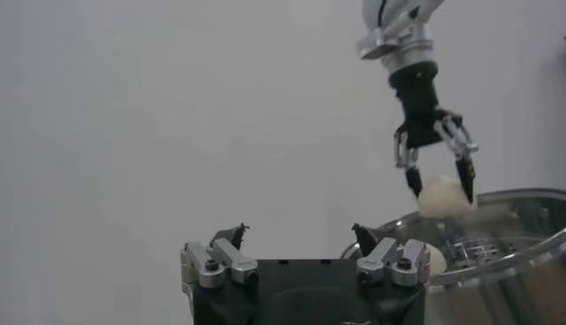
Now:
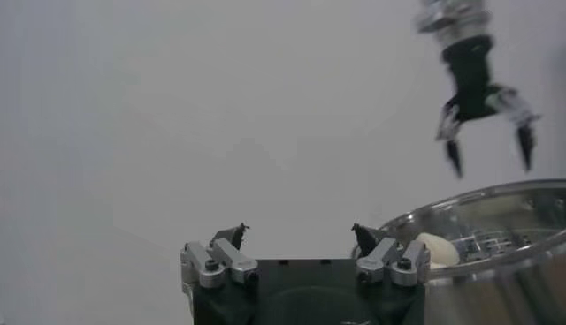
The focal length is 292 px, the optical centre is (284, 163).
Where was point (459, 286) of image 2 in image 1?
[445, 294]
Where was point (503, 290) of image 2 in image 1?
[488, 298]
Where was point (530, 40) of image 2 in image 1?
[518, 51]
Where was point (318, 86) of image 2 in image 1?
[311, 90]
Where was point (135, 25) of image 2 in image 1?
[127, 24]
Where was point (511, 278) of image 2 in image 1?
[495, 287]
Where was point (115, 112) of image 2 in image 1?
[104, 112]
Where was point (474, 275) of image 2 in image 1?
[460, 284]
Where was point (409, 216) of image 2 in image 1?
[398, 223]
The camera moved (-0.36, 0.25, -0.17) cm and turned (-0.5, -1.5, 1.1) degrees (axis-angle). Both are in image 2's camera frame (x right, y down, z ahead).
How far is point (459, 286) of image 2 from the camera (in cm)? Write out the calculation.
Match in image 1: (445, 294)
Lens distortion: small
With the camera's turn undone = (445, 294) rotated by (0.5, 1.5, -1.1) degrees = (457, 290)
Parallax in y = 290 − 286 = 4 px, too small to triangulate
Estimated depth ≈ 27.1 cm
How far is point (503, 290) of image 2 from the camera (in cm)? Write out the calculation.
Match in image 1: (488, 298)
Lens distortion: small
With the camera's turn undone = (488, 298) rotated by (0.5, 1.5, -1.1) degrees = (501, 293)
Parallax in y = 293 − 290 = 3 px, too small to triangulate
Estimated depth ≈ 25.9 cm
